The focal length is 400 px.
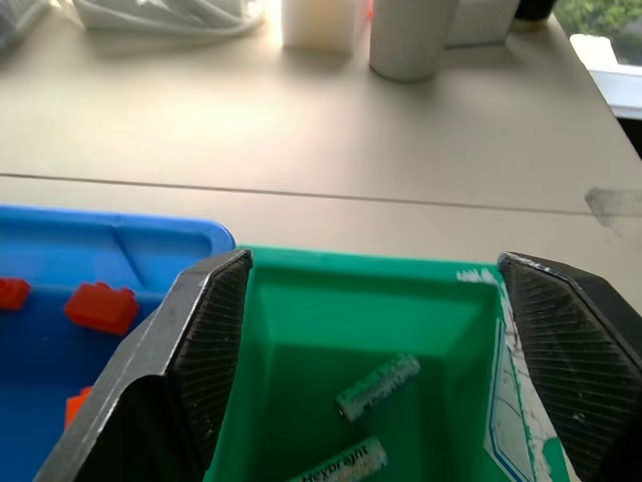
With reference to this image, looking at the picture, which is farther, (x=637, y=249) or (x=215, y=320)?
(x=637, y=249)

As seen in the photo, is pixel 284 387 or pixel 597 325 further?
pixel 284 387

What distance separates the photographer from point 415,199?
0.308m

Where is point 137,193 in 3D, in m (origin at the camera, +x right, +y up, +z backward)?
(-0.134, 0.036, -0.296)

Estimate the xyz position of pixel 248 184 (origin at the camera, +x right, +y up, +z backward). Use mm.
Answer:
(-53, 44, -310)

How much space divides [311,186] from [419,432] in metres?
0.186

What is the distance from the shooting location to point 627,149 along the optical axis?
0.368 m

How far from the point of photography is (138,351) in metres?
0.061

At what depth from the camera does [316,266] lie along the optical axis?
0.588 ft

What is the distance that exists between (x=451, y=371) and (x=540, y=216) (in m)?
0.156

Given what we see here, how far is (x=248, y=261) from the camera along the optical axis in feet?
0.297

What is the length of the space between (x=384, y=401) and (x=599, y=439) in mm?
163

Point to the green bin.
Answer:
[352,324]

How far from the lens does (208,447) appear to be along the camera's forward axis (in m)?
0.066

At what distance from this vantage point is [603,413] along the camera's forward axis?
62 mm

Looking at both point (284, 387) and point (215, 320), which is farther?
point (284, 387)

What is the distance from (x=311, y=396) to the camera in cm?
21.7

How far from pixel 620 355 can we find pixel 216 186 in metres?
0.283
